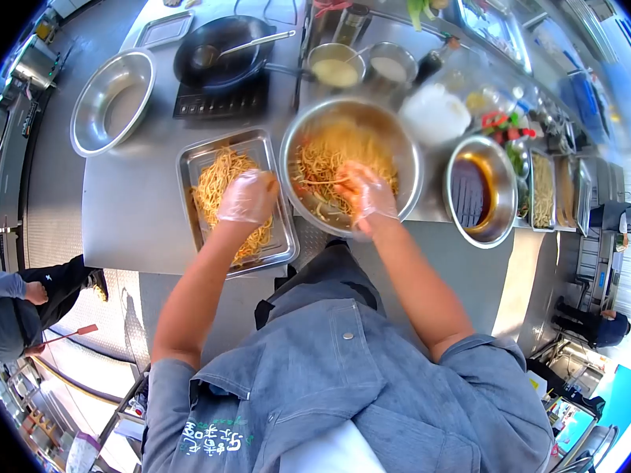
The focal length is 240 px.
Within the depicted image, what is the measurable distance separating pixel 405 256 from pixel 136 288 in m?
1.744

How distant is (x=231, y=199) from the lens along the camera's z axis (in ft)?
1.300

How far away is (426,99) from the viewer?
1.614ft

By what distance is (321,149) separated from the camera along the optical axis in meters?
0.605

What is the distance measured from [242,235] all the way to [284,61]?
25.44 inches

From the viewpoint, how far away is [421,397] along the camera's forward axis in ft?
0.633

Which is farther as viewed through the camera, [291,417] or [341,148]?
[341,148]

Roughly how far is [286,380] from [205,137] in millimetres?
671

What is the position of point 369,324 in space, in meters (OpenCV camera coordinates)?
(0.080, 0.134, 0.344)

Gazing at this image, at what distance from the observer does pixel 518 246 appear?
5.696 feet

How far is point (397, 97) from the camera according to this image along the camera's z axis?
2.196 ft

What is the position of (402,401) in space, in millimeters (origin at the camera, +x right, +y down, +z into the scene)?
(86, 171, 196)

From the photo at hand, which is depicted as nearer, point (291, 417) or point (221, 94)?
point (291, 417)

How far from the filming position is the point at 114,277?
132.3cm

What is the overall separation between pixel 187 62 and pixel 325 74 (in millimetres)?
419

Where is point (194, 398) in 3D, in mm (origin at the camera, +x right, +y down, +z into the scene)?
(-147, 190, 214)

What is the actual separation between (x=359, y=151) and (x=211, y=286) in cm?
48.7

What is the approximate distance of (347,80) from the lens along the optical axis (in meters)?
0.590

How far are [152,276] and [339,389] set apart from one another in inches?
62.92

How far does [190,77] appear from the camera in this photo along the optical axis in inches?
21.18
